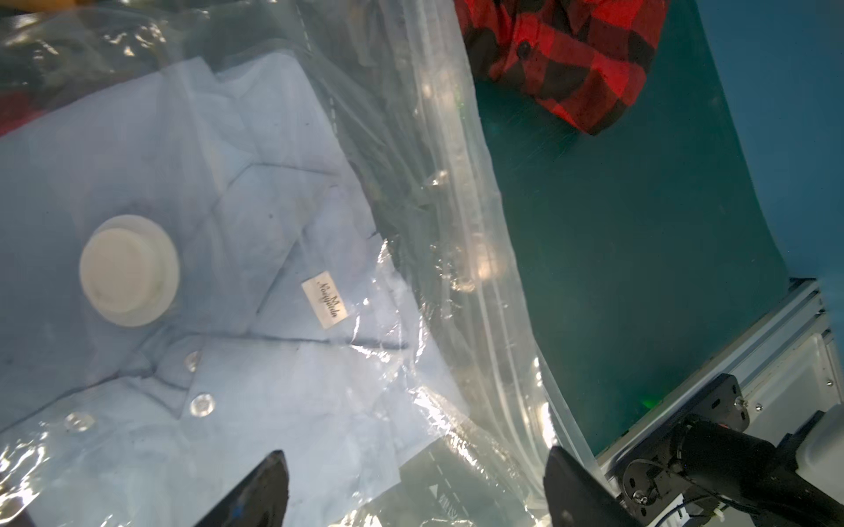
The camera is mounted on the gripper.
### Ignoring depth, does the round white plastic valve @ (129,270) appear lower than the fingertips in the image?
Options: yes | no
no

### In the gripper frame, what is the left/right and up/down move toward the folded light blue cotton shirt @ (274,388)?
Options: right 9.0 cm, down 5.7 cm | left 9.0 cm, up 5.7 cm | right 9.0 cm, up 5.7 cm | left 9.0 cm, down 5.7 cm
left 9.0 cm, down 5.7 cm

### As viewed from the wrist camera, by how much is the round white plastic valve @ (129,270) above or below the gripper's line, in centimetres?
up 1.9 cm

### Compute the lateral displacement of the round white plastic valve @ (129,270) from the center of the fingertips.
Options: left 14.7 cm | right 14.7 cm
left 14.7 cm

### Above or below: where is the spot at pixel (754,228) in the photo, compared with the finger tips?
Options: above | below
above

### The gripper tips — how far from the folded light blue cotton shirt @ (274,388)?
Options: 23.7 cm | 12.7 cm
12.7 cm

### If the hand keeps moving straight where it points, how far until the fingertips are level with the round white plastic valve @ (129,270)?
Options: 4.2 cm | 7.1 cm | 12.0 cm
7.1 cm

